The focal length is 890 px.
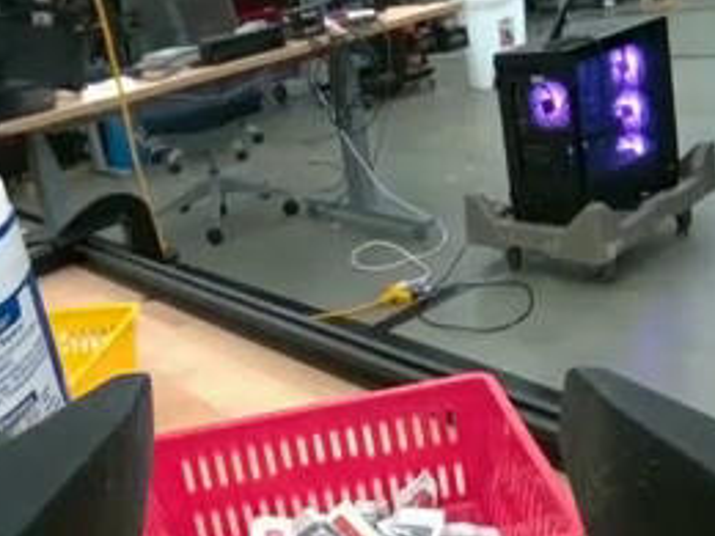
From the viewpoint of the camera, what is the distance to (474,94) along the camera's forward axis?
4361 mm

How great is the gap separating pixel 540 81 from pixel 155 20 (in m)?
1.209

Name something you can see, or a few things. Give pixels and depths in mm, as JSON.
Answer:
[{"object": "red tray", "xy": [353, 526], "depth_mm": 340}]

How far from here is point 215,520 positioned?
0.369 metres

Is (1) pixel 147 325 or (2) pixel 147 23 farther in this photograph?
(2) pixel 147 23

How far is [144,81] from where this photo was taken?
219.0 centimetres

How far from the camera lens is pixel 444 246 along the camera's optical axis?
275.4 cm

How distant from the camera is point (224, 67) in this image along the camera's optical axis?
2221mm

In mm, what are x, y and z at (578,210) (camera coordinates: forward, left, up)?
(2382, -567, 151)

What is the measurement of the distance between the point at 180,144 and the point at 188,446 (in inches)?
101.64

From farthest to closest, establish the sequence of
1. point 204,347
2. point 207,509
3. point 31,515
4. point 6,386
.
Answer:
point 204,347
point 207,509
point 6,386
point 31,515

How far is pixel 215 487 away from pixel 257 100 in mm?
2397

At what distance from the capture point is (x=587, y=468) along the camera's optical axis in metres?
0.102

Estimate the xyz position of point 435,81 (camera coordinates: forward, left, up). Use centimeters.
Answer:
(453.7, -38.1, 94.5)

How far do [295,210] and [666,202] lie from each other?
4.462 ft

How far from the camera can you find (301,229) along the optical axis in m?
3.156

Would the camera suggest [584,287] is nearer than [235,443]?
No

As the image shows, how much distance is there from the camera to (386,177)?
3.441 metres
